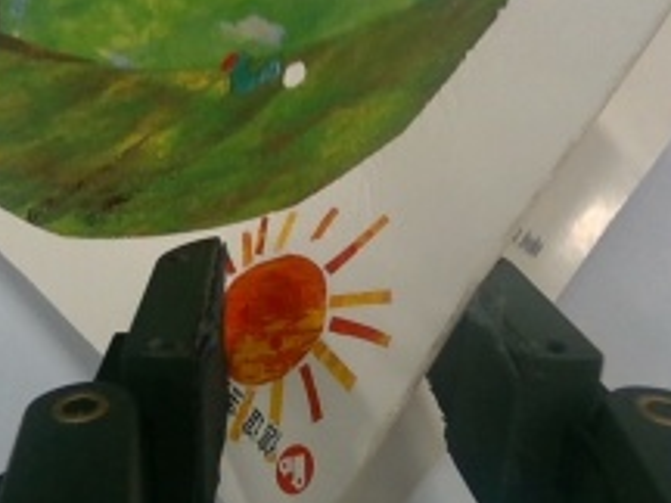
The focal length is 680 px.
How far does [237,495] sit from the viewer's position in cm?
10.7

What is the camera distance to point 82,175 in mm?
157

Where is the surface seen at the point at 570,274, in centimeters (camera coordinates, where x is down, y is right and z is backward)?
(0.5, 5.0, -15.0)

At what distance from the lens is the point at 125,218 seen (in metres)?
0.15

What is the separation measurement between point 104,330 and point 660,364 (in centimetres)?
11.1

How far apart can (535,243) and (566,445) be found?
0.09 metres

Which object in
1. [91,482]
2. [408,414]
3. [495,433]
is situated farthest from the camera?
[408,414]

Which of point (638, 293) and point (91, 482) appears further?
point (638, 293)

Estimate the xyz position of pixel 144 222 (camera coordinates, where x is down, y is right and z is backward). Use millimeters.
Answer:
(-6, -41, -143)

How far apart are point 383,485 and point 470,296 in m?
0.06

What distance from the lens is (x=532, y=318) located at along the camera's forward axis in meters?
0.08

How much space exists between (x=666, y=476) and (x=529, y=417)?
0.048ft

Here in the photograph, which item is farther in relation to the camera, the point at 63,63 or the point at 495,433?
the point at 63,63

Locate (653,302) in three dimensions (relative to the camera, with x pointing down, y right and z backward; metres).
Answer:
(0.011, 0.066, -0.147)

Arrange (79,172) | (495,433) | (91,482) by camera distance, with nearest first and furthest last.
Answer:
(91,482)
(495,433)
(79,172)

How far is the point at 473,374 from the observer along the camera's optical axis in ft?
0.28

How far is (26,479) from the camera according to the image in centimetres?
5.8

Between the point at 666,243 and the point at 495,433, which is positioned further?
the point at 666,243

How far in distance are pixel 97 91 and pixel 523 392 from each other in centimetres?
13.3

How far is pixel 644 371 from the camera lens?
0.461 feet

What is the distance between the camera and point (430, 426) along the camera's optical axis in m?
0.14

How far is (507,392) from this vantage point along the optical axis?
0.07 metres
